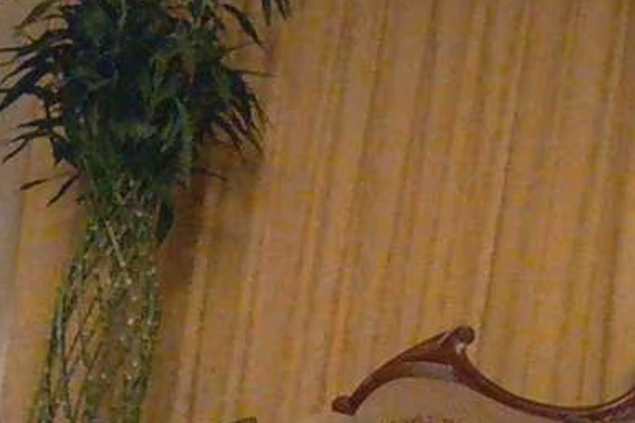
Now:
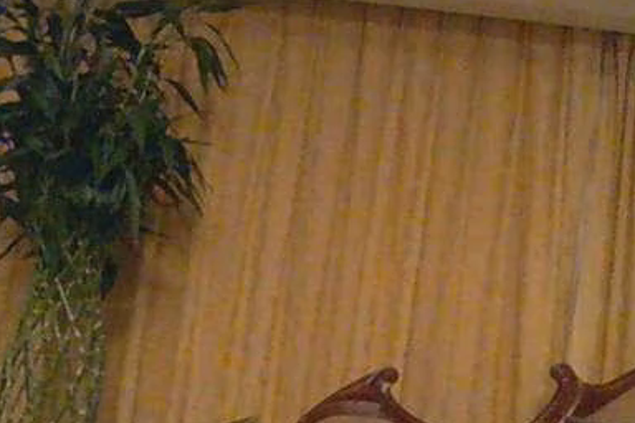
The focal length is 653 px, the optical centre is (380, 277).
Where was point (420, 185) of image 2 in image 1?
[504, 125]
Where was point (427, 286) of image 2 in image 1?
[509, 238]
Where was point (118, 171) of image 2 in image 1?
[170, 105]
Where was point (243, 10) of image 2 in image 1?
out of view
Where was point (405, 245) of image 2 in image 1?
[486, 192]
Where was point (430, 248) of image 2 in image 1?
[514, 196]
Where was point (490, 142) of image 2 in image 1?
[585, 75]
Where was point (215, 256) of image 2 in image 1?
[279, 203]
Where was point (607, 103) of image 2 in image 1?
out of view
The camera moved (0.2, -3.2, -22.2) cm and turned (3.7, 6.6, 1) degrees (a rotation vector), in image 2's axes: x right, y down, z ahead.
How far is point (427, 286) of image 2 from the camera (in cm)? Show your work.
Same point in image 1: (509, 238)
Lens distortion: small
With the camera's turn undone = (509, 238) rotated by (-3.7, -6.6, -1) degrees = (432, 279)
Disparity in y = 279 − 286 = -7 px, too small to triangulate
Estimated depth ≈ 263.0 cm
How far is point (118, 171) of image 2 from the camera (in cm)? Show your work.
Same point in image 1: (170, 105)
Lens distortion: small
With the camera's turn undone = (170, 105) rotated by (-3.7, -6.6, -1) degrees = (85, 147)
Disparity in x = 85 − 118 = -33 px
Pixels from centre = 85 − 380 = -295 px
Depth = (focal length × move right − pixels from centre × move ahead) / disparity = (653 × 0.2 − (-295) × (-22.2)) / (-33) = (130.6 − 6549) / (-33) = -6418.4 / (-33) = 194.5 cm
